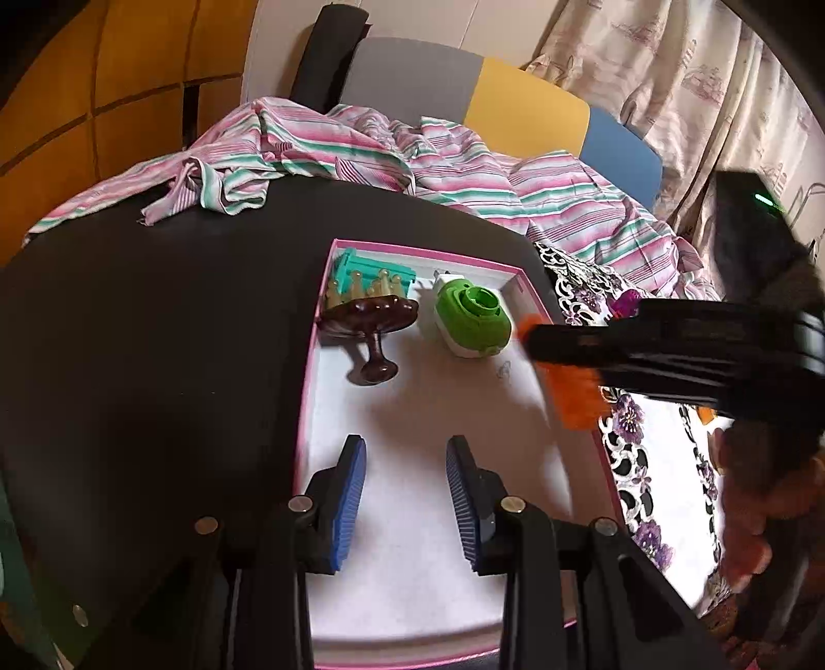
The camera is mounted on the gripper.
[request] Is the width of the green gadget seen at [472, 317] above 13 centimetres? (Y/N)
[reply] N
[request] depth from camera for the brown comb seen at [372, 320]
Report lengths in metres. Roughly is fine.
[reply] ~0.19 metres
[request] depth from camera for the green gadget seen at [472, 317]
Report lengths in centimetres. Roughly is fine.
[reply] ~22 centimetres
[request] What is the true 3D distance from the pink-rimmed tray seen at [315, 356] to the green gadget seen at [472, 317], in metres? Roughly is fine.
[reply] ~0.11 metres
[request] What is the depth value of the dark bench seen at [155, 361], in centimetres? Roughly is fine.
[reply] ~17 centimetres
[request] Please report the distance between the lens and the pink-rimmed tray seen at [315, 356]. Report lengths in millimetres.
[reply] ~187 millimetres
